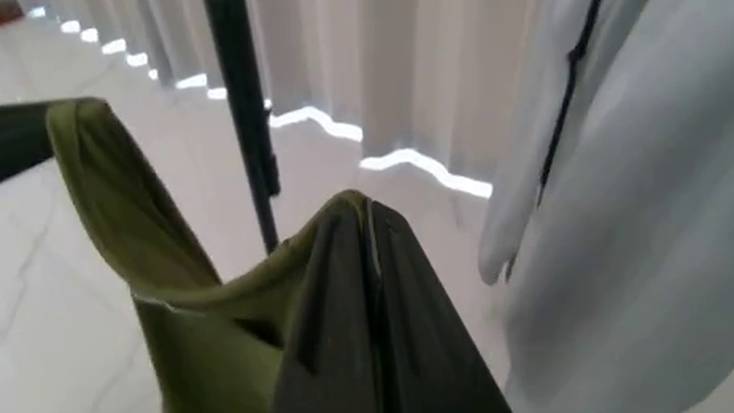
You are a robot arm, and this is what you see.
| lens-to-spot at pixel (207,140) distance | 5.4 ft |
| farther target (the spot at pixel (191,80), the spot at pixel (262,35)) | The spot at pixel (191,80) |
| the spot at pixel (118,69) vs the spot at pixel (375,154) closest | The spot at pixel (375,154) |
